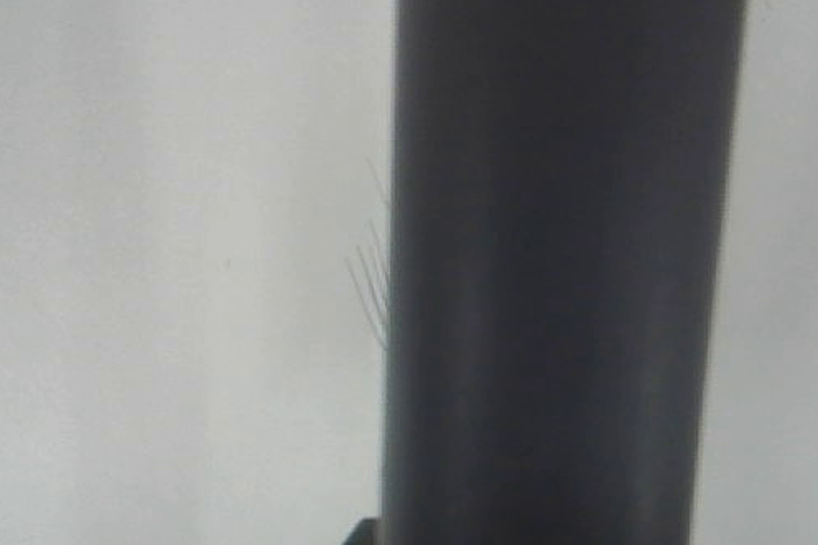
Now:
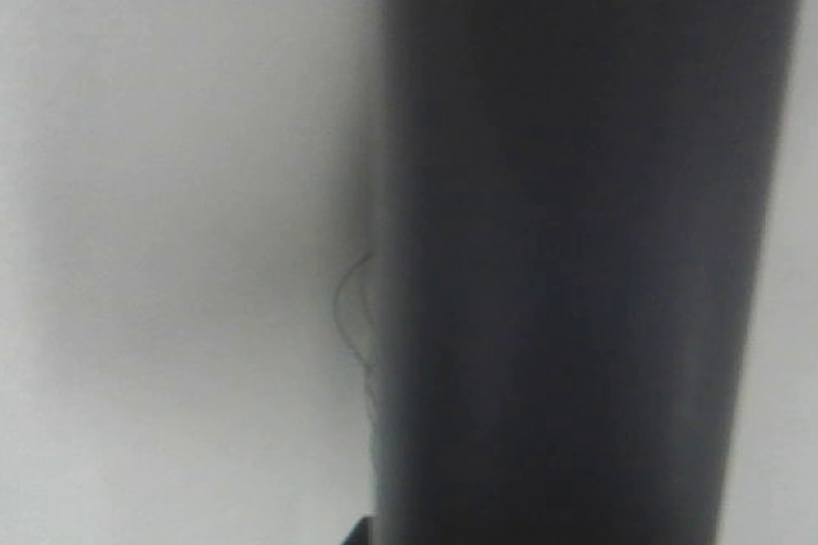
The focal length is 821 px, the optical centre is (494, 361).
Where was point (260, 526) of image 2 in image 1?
[87, 519]
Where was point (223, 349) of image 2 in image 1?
[51, 393]
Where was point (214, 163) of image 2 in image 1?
[39, 279]
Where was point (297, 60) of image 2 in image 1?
[83, 218]
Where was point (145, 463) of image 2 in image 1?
[6, 472]
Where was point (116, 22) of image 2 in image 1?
out of view
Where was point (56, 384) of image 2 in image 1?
out of view
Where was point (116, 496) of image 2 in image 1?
out of view
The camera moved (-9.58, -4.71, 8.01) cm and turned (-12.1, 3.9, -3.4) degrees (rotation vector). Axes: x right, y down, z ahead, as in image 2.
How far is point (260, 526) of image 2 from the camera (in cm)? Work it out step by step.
In image 1: (87, 519)
Lens distortion: small
With the camera's turn undone = (87, 519) rotated by (12.1, -3.9, 3.4) degrees = (18, 320)
Parallax in x = 18 - 260 = -242 px
Pixels from centre = 18 - 494 = -476 px
Depth = (focal length × move right - pixels from centre × move ahead) / parallax = (821 × (-9.58) - (-476) × 8.01) / (-242) = (-7865.18 - (-3812.76)) / (-242) = -4052.42 / (-242) = 16.7 cm
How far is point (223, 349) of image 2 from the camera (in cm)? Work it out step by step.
In image 1: (51, 393)
Lens distortion: small
With the camera's turn undone = (51, 393) rotated by (12.1, -3.9, 3.4) degrees = (-29, 186)
Parallax in x = -29 - 223 = -252 px
Pixels from centre = -29 - 494 = -523 px
Depth = (focal length × move right - pixels from centre × move ahead) / parallax = (821 × (-9.58) - (-523) × 8.01) / (-252) = (-7865.18 - (-4189.23)) / (-252) = -3675.95 / (-252) = 14.6 cm
